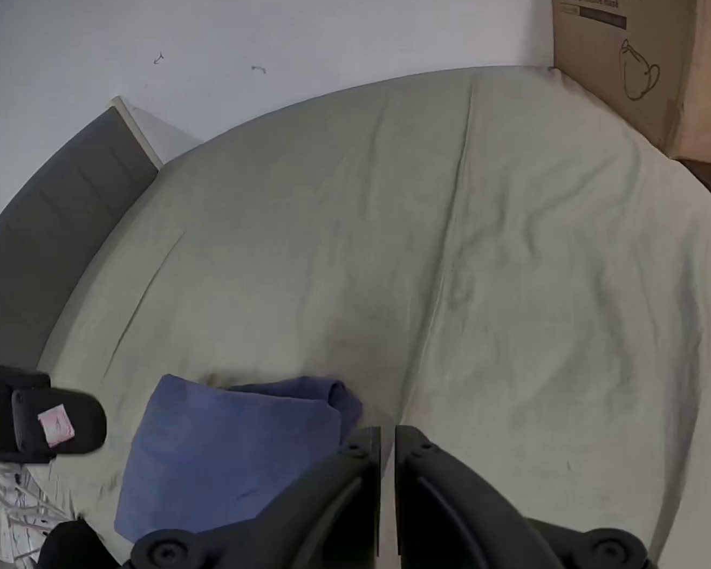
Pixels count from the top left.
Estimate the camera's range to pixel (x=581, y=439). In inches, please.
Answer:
6 inches.
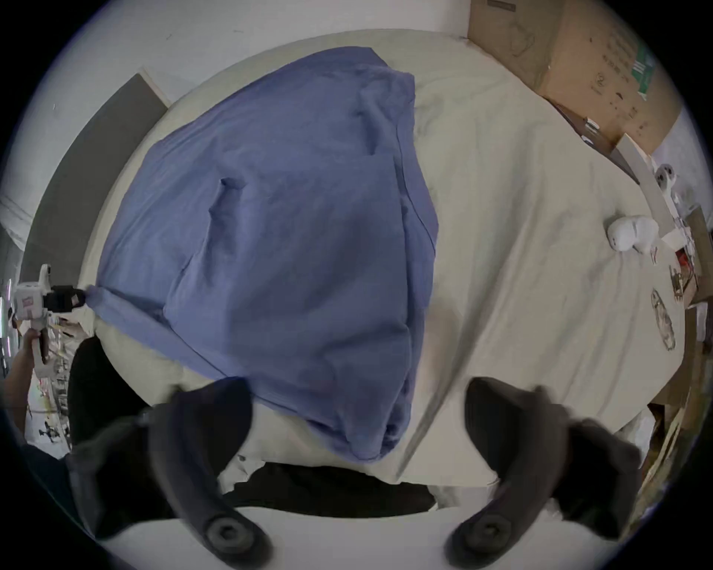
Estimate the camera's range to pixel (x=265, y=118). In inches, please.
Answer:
9 inches.
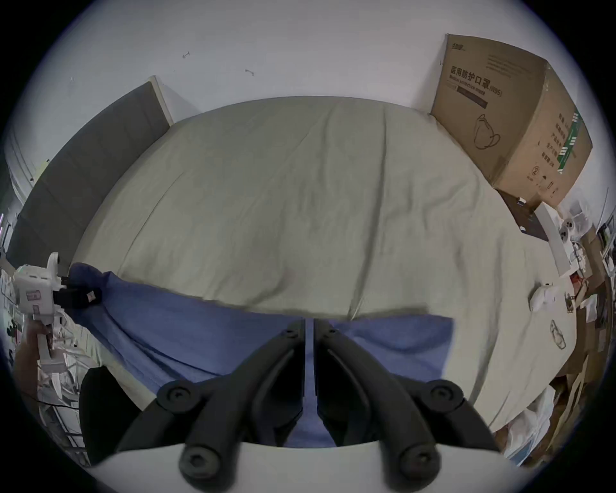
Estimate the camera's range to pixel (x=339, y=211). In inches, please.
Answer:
11 inches.
